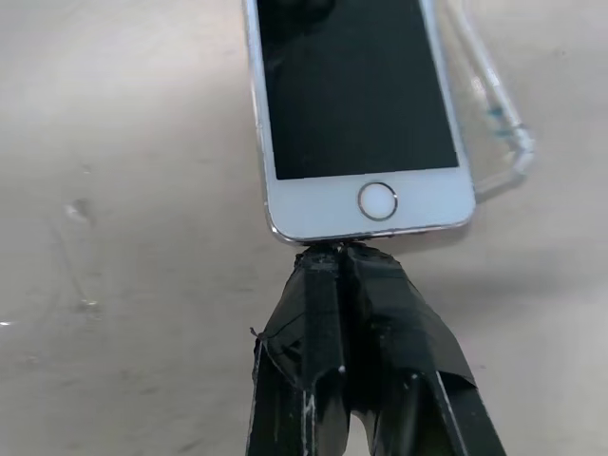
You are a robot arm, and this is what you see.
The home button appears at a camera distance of 4.0 inches.
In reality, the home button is 0.4 inches wide.
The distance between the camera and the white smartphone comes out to 4.0 inches.
